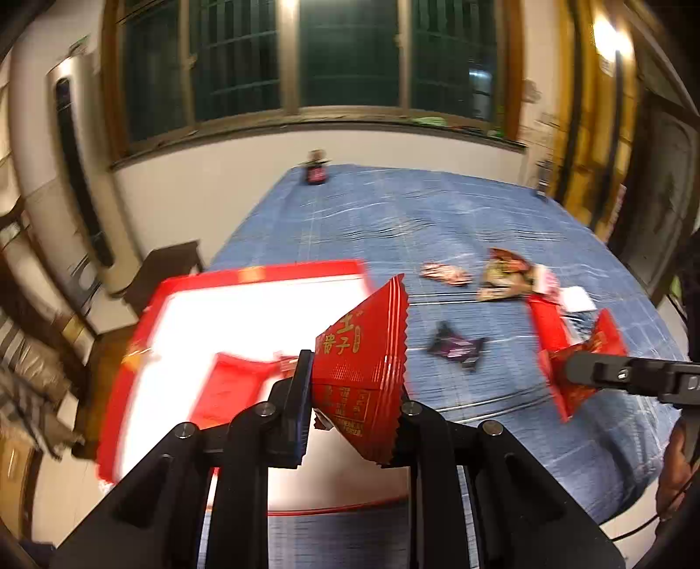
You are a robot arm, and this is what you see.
Question: 40 centimeters — is the small dark bottle at pixel (315, 168) closer than that to the camera?
Answer: No

Question: In this image, which is closer: the blue tablecloth at pixel (437, 210) or the brown bag at pixel (502, 273)? Tell me briefly.
Answer: The brown bag, it seems.

Question: Straight-line distance, the small dark bottle at pixel (315, 168) to the purple packet at pixel (457, 345)? No need to be exact. Answer in a sentence.
Answer: They're about 56 centimeters apart.

Question: is the pink packet at pixel (444, 273) more distant from the lens than the purple packet at pixel (457, 345)
Answer: Yes

Question: Depth of the red snack packet at pixel (362, 355) from the viewer? No need to be exact. Tell me briefly.
Answer: Somewhere near 8 centimeters.

Question: Tell me how far into the scene point (547, 230) sits, measured from the camera. No need to be exact. Answer in a sentence.
Answer: That's 42 centimeters.

Question: The red snack packet at pixel (362, 355) from the brown bag at pixel (502, 273), distance? No need to be exact. Tell me briefly.
Answer: Just about 33 centimeters.

